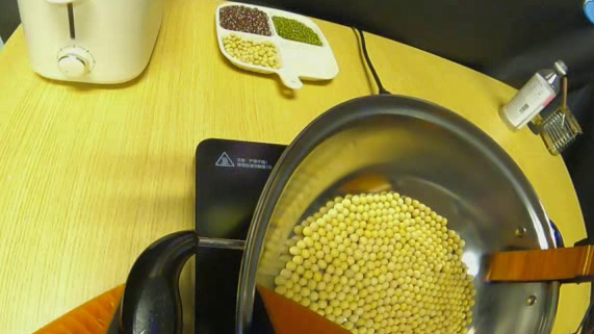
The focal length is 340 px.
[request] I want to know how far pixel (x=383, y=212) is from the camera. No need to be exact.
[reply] It's 25 centimeters away.
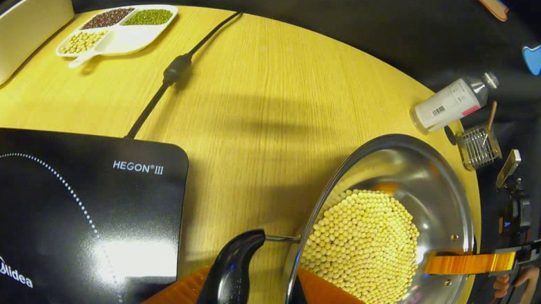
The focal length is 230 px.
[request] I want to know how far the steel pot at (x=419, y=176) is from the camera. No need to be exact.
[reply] It's 21 centimeters away.
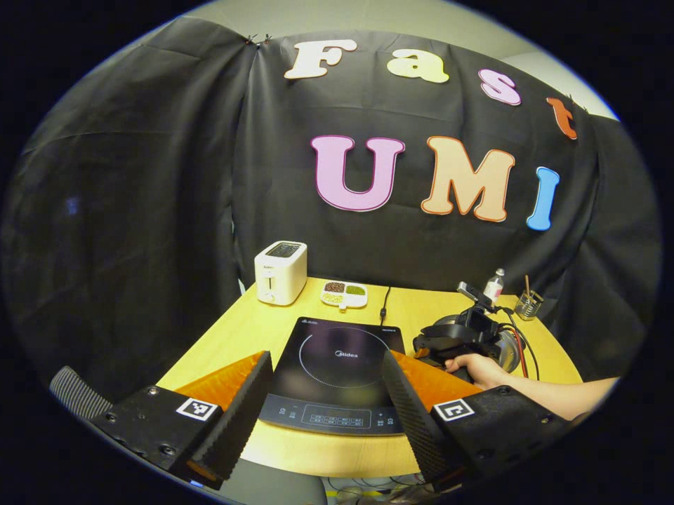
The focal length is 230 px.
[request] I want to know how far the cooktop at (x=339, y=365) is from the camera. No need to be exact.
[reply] It's 40 centimeters away.
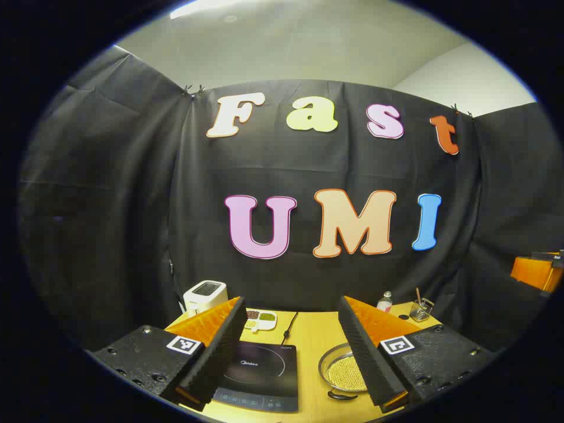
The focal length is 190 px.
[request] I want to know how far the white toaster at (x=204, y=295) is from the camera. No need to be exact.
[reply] It's 59 centimeters away.
